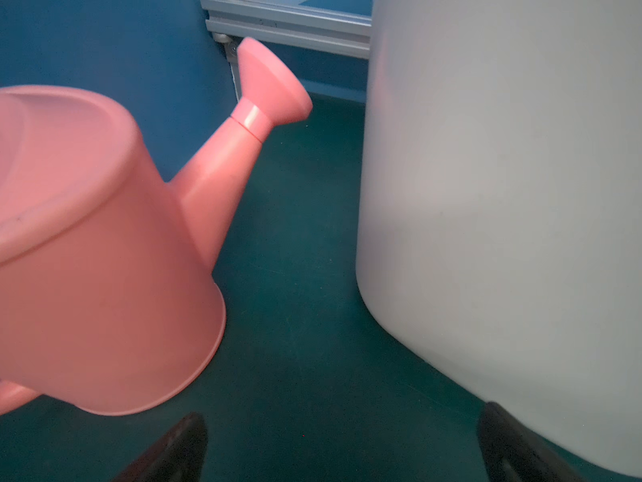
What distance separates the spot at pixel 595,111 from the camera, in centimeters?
5.0 centimeters
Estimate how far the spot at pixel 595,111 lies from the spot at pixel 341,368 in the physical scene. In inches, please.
5.9 inches
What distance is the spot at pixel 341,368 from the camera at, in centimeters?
15.8 centimeters
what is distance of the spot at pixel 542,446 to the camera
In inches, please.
4.8 inches
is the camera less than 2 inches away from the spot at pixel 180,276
No
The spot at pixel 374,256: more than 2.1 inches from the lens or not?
Yes
